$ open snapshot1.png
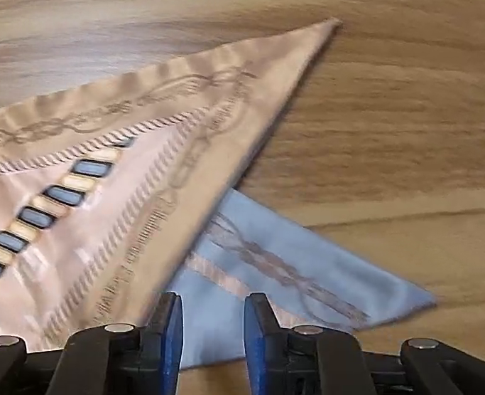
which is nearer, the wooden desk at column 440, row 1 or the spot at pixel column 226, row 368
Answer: spot at pixel column 226, row 368
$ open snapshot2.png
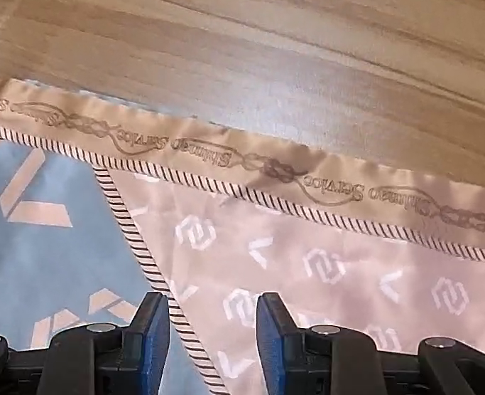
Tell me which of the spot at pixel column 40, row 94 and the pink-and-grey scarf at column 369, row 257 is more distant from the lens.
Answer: spot at pixel column 40, row 94
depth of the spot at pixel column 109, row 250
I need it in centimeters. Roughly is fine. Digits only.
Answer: 24
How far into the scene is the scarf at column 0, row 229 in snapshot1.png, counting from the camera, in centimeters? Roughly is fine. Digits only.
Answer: 21
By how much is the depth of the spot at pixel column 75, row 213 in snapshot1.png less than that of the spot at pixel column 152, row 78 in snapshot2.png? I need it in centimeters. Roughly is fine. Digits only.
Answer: 6
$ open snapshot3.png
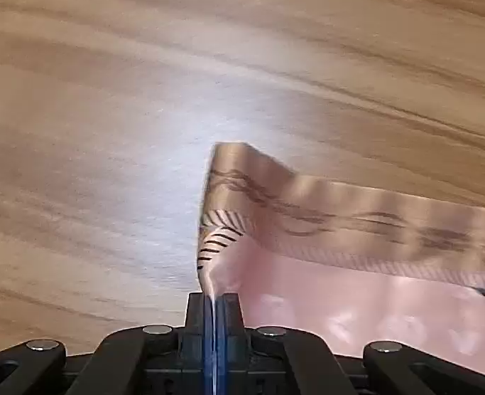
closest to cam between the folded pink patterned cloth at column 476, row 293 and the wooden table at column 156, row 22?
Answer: folded pink patterned cloth
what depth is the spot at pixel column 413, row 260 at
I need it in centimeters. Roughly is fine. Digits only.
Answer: 23
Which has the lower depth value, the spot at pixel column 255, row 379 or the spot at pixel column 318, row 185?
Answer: spot at pixel column 255, row 379
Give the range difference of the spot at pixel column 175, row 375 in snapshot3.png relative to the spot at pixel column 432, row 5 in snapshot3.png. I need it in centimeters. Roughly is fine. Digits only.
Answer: -20
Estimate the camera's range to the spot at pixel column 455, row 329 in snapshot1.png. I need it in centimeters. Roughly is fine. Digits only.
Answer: 19
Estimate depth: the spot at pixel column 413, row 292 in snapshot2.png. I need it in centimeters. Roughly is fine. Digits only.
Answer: 22
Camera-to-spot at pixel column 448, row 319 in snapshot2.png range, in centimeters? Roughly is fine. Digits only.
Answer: 21
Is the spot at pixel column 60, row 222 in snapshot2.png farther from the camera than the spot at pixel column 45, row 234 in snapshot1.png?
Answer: Yes.
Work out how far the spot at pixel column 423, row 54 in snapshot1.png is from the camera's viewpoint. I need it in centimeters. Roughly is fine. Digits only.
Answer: 23
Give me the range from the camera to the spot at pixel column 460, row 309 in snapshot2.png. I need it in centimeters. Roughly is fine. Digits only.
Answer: 22
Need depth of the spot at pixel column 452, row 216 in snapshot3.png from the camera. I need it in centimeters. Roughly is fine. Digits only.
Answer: 24
